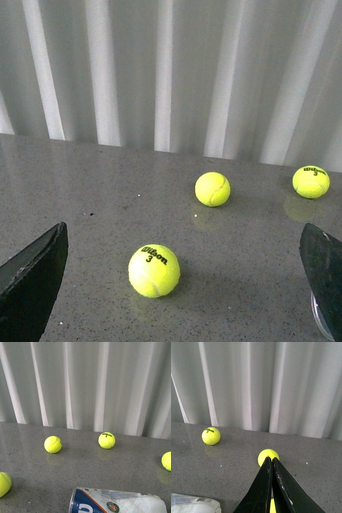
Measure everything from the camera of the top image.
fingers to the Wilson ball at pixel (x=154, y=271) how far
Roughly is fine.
268 mm
